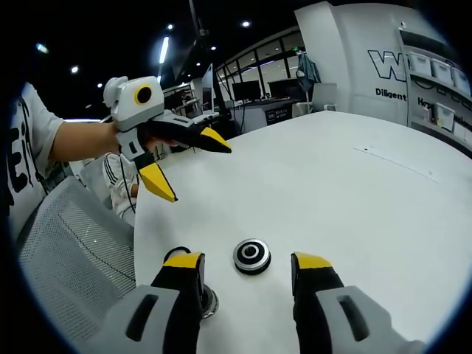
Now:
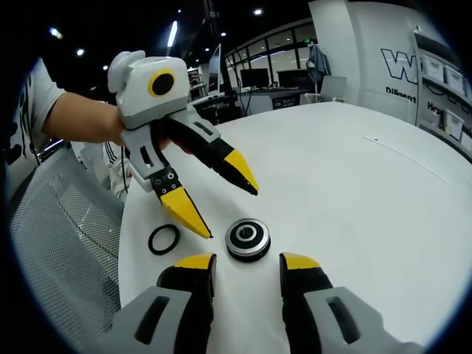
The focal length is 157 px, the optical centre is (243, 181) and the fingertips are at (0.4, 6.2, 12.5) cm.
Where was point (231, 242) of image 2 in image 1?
[238, 259]
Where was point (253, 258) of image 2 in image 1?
[257, 272]
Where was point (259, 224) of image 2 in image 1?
[261, 243]
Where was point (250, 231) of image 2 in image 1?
[253, 249]
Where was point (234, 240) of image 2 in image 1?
[241, 258]
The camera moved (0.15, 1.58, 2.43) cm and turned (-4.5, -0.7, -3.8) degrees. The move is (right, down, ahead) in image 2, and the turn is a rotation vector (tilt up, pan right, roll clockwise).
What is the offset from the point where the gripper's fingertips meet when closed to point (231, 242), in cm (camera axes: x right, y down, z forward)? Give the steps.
Same point in image 1: (238, 259)
Lens distortion: small
With the camera's turn undone = (238, 259) rotated by (4.5, 0.7, 3.8) degrees = (235, 244)
Disparity in x = 235 - 231 = 4 px, too small to triangulate
Depth by eye ≈ 13.2 cm
Right of the camera ≈ -1.1 cm
Down from the camera ≈ 5.4 cm
From the fingertips = (right, down, depth) - fingertips = (-1.1, 5.4, 13.2) - (0.4, 6.2, 12.5) = (-1.5, -0.8, 0.7) cm
Between the fingers? maybe
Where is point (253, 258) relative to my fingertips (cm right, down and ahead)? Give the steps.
Same point in image 1: (257, 272)
Lens distortion: too large to triangulate
Depth by eye ≈ 12.8 cm
Right of the camera ≈ 0.9 cm
Down from the camera ≈ 6.9 cm
From the fingertips = (right, down, depth) - fingertips = (0.9, 6.9, 12.8) - (0.4, 6.2, 12.5) = (0.5, 0.7, 0.3) cm
Between the fingers? yes
